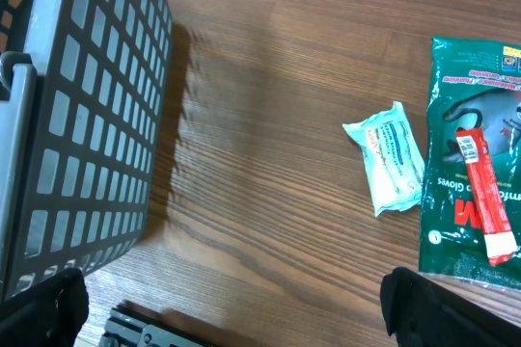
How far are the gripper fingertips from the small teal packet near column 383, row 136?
12.8 inches.
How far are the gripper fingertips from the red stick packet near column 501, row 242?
15.2 inches.
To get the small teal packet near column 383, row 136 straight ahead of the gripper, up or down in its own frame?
Down.
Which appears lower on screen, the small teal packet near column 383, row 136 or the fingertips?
The fingertips.
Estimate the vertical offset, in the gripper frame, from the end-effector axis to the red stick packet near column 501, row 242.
5.8 inches down.
